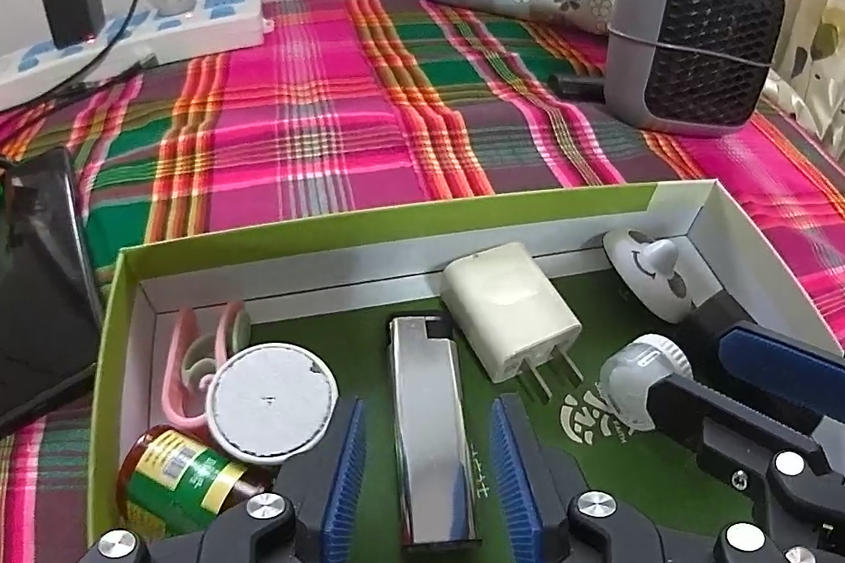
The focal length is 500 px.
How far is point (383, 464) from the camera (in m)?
0.140
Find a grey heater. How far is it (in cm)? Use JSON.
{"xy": [695, 45], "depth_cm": 22.7}
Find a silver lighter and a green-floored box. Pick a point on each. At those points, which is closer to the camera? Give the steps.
Silver lighter: at (433, 443), depth ≈ 13.5 cm
Green-floored box: at (344, 232), depth ≈ 16.3 cm
Compare the depths: 13.5 < 16.3
Answer: silver lighter
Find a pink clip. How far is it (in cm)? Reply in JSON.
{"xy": [181, 354], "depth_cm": 14.2}
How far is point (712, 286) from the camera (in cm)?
19.6
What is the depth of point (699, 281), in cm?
19.8
